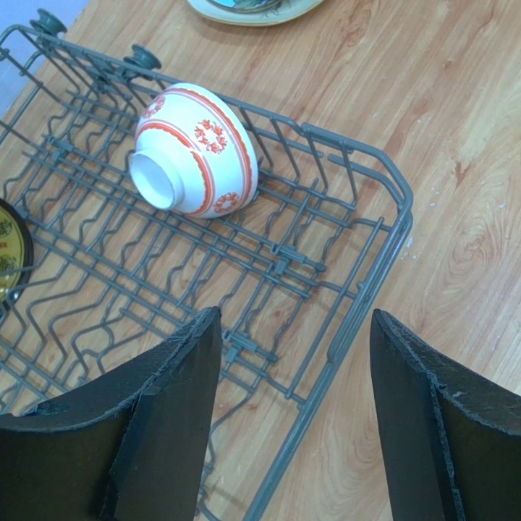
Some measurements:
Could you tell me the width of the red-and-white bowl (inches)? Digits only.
3.8
